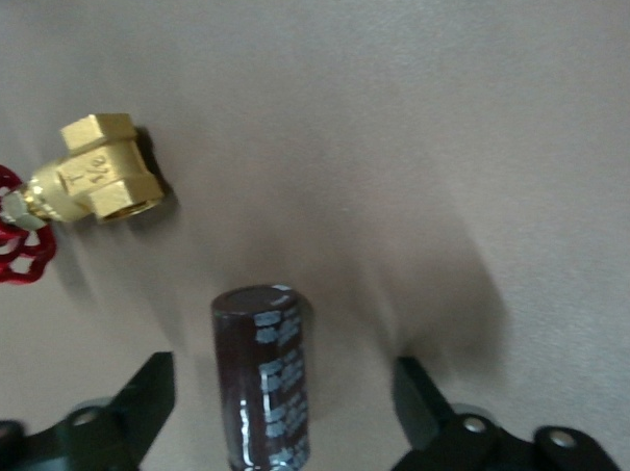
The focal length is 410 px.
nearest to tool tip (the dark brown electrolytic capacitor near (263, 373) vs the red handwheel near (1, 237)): The dark brown electrolytic capacitor
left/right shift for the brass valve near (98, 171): Left: 6 cm
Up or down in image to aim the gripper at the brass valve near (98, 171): Up
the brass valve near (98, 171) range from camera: 14 cm
